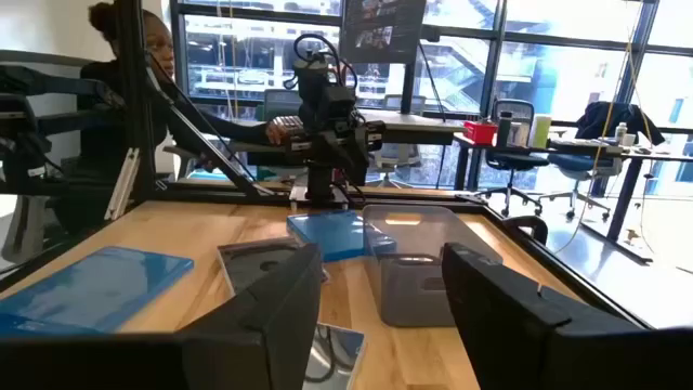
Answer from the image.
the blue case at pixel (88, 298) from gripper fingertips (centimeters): 42.4
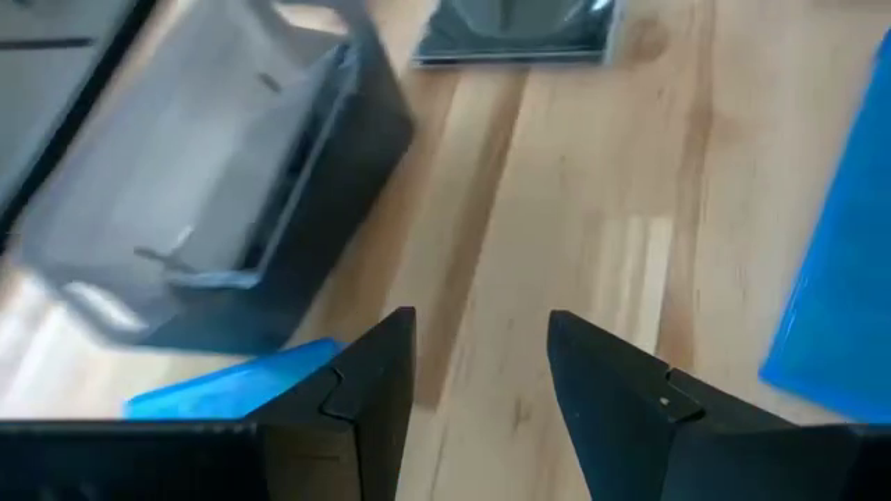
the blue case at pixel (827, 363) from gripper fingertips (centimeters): 14.0
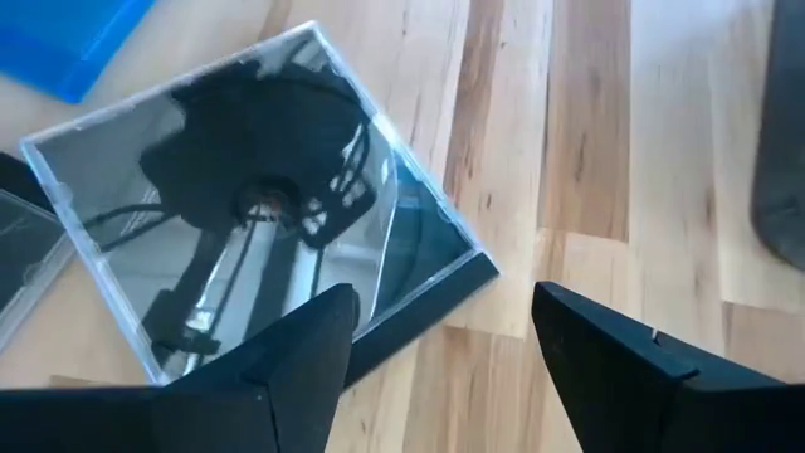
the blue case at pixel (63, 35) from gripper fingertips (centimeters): 20.7
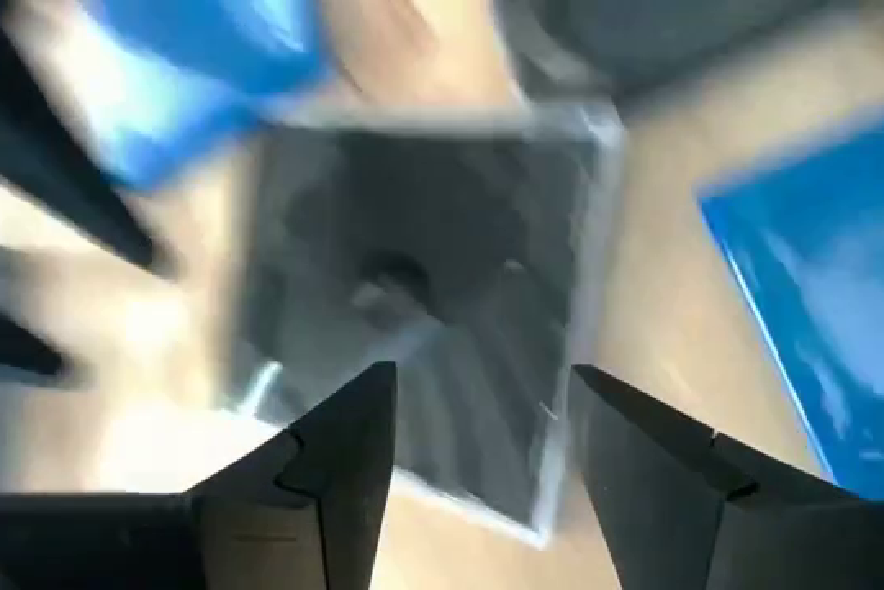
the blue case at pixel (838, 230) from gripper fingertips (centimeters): 9.3
